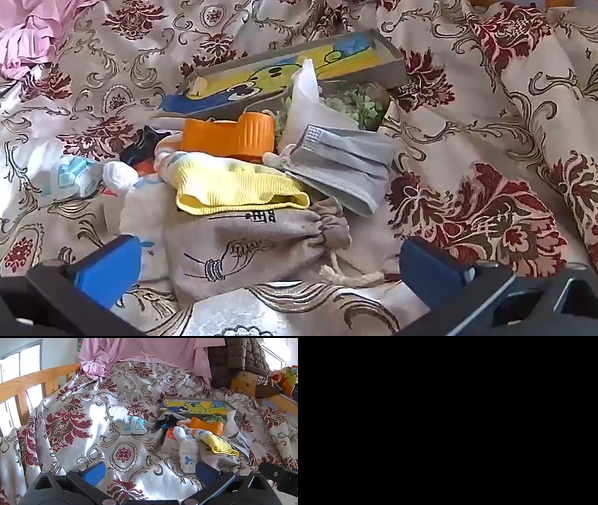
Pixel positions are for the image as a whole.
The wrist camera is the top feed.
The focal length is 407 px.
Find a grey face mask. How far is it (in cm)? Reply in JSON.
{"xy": [341, 166], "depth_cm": 34.2}
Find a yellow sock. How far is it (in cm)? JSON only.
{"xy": [238, 191], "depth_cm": 31.1}
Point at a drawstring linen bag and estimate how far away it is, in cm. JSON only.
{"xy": [260, 248], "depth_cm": 30.1}
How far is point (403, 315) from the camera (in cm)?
22.1
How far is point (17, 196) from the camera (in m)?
0.439
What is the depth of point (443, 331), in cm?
6.1
